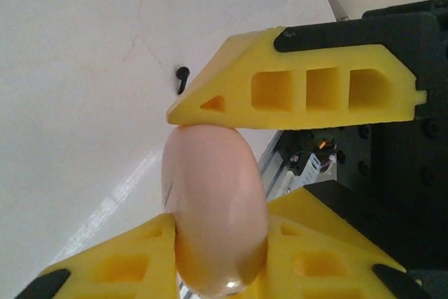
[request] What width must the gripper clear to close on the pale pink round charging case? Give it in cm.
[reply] 2.3 centimetres
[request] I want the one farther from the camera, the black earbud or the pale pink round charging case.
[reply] the black earbud
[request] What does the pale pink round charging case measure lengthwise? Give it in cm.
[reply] 4.0 centimetres
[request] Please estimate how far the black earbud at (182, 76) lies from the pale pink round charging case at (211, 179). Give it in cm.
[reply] 29.3 centimetres
